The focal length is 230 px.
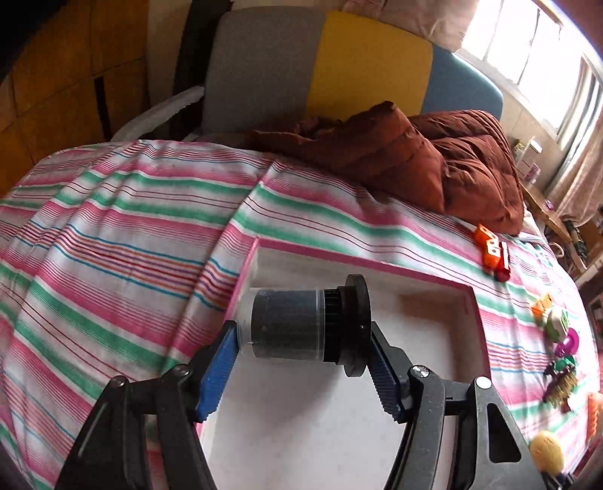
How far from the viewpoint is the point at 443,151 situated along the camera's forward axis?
1.086ft

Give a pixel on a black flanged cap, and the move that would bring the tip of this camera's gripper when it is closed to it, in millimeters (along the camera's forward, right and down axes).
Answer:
[357, 326], offset (-32, 26, -7)

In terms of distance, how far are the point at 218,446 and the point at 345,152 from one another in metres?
0.290

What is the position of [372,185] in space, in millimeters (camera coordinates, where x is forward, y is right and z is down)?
(266, 91, -97)

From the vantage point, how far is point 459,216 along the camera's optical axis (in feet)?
0.886

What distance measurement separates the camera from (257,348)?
10.7 centimetres

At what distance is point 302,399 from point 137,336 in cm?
12.1

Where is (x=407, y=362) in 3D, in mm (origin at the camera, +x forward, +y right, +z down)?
(76, 42, 38)

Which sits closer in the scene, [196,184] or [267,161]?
[196,184]

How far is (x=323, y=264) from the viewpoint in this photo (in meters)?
0.164

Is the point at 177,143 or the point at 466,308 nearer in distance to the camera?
the point at 466,308

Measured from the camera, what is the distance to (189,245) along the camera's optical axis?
7.13 inches

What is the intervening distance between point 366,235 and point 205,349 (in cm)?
19.0

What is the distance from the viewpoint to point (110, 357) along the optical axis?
0.115 m

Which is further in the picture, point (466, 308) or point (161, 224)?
point (161, 224)

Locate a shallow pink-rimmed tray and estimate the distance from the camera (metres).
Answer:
[445, 320], 0.169 metres

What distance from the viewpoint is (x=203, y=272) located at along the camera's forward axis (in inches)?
6.28

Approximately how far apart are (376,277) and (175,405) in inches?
6.01

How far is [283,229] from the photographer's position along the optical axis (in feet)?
0.675
